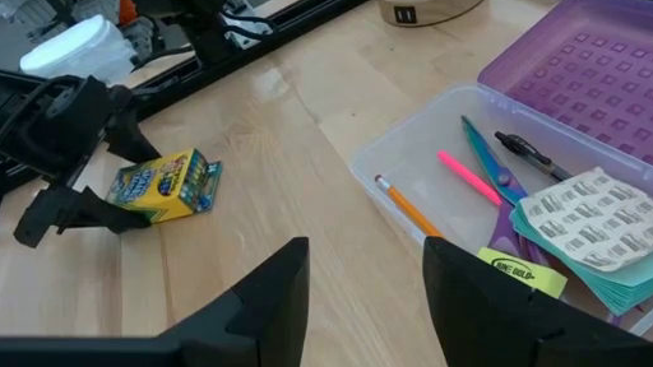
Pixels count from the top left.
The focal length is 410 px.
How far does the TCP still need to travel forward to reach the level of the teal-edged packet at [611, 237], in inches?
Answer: Estimated 4.1 in.
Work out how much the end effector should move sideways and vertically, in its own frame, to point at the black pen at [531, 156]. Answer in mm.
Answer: To line the gripper up with the black pen at [531, 156] in its own frame, it should move 143 mm to the right and 35 mm down.
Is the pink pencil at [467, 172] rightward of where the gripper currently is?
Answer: yes
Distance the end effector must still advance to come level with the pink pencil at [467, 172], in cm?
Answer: Estimated 20.5 cm.
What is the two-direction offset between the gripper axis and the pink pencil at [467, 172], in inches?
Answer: Aligning the claw with the pink pencil at [467, 172] in gripper coordinates takes 3.9 in to the right and 1.9 in down.
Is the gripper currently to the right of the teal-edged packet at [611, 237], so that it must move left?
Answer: no
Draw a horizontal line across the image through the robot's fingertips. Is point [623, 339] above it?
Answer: No.
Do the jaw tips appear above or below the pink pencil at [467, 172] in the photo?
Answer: The jaw tips appear below the pink pencil at [467, 172] in the photo.
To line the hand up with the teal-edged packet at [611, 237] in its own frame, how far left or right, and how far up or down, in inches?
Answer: Go 5.8 in to the right and 2.1 in down.
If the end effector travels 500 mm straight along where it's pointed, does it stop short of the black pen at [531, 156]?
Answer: no
